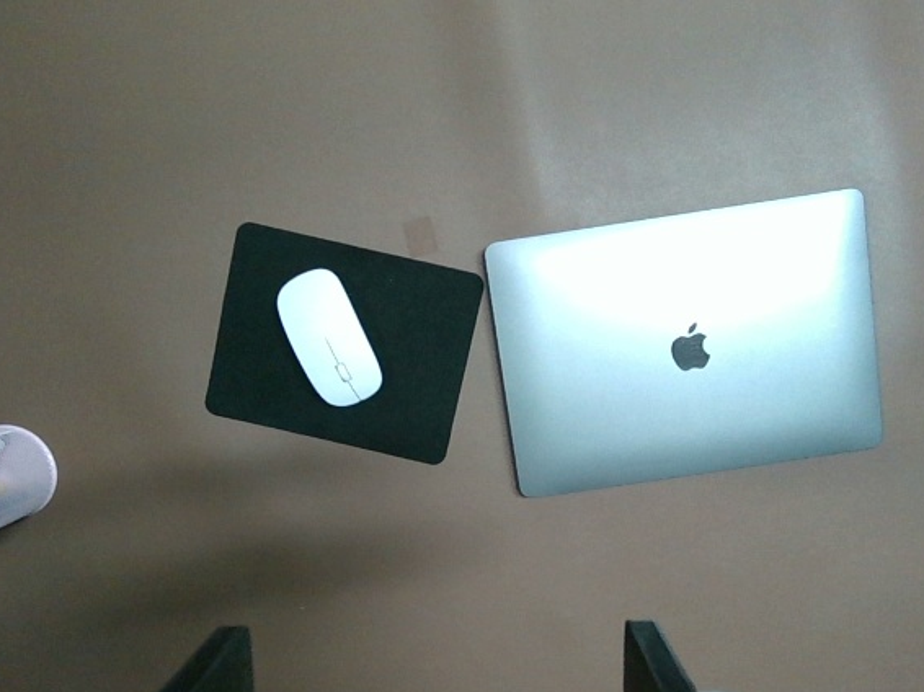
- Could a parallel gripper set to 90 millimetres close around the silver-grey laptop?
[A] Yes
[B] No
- [B] No
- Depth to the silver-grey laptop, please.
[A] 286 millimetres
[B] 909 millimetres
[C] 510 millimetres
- [C] 510 millimetres
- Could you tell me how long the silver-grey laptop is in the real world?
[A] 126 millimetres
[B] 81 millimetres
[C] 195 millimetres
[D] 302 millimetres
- [D] 302 millimetres
